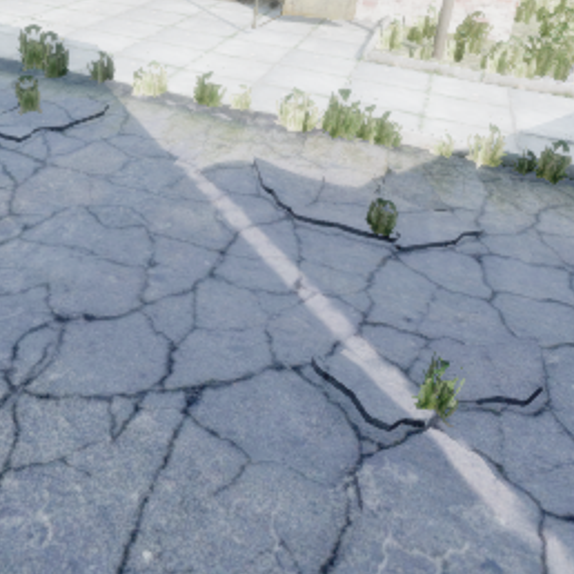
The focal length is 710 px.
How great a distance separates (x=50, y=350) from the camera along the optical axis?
3.96 metres

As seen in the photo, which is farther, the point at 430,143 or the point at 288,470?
the point at 430,143

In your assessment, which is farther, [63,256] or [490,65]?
[490,65]

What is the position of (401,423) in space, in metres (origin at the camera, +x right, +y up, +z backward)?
(0.55, -0.64, -4.00)

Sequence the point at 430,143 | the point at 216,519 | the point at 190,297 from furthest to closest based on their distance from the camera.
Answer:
the point at 430,143, the point at 190,297, the point at 216,519

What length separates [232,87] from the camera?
8303mm

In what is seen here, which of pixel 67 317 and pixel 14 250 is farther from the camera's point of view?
pixel 14 250

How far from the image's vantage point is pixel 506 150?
7.33 m

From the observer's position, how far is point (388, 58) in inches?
397

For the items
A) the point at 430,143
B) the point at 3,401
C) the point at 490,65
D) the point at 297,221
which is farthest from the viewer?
the point at 490,65

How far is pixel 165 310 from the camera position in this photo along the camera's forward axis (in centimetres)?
445

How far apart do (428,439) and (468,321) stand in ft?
4.08

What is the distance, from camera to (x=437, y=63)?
9.98m

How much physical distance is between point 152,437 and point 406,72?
7.66m

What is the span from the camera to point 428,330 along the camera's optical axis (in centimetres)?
477

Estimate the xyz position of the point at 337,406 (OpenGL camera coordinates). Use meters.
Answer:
(0.23, -0.58, -4.05)

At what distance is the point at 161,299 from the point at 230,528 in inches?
64.0

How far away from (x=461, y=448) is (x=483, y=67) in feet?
26.2

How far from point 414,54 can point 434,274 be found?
5.96 m

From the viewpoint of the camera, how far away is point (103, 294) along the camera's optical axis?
14.7ft

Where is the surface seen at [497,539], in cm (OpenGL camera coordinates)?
(86, -102, -355)

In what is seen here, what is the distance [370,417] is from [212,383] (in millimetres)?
818

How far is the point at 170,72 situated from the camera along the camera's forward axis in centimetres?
850
